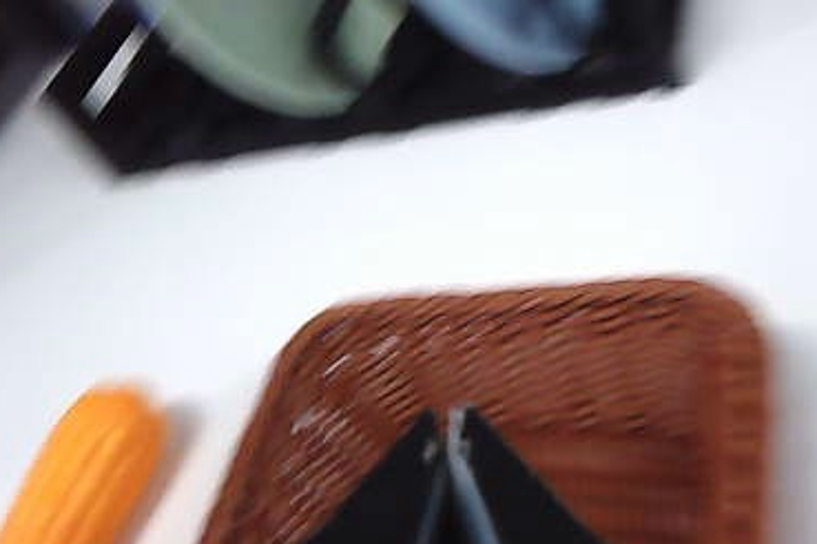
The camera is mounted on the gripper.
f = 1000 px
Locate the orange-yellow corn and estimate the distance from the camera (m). (67, 505), 0.431 m
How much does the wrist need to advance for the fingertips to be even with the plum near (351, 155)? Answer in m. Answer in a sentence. This image doesn't seem to have a plum in it.
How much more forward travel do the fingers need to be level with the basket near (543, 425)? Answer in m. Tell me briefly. Close to 0.244 m.
